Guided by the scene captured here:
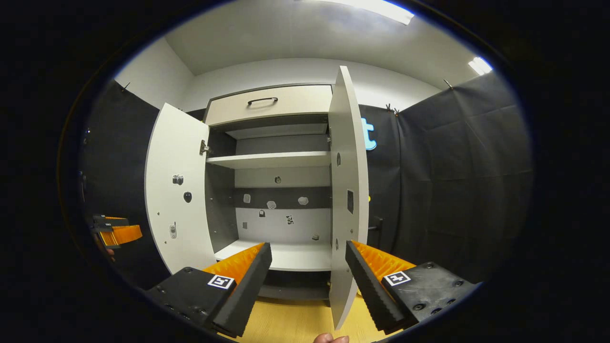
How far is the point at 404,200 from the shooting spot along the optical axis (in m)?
0.909

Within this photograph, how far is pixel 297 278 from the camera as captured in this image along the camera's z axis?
21.97 inches

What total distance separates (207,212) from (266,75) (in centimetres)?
134.9

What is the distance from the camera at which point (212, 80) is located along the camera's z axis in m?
1.025

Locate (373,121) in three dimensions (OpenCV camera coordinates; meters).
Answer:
(0.509, -0.457, 1.012)

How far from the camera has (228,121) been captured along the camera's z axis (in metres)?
0.439

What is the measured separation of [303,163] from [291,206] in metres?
0.253

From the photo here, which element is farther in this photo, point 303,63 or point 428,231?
point 303,63

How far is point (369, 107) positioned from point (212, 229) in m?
1.337

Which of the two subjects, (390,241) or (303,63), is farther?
(303,63)

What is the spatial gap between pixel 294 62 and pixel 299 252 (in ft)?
5.812

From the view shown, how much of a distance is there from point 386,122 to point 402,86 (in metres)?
0.796

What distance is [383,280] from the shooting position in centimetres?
6.2

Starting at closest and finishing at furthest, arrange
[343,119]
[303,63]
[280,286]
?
[343,119] → [280,286] → [303,63]

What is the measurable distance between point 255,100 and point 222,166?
33.5cm

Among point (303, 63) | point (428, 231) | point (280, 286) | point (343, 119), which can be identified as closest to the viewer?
point (343, 119)

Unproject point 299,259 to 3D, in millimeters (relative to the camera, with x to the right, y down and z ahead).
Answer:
(-23, 359, 497)

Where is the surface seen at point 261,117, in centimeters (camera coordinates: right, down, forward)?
(-14.8, -21.9, 46.5)

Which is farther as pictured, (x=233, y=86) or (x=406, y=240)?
(x=233, y=86)

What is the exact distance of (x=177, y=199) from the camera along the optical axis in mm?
323

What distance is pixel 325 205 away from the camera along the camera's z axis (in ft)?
2.369

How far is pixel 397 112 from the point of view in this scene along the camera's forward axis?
104.9cm

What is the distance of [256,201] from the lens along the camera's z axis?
0.704 m
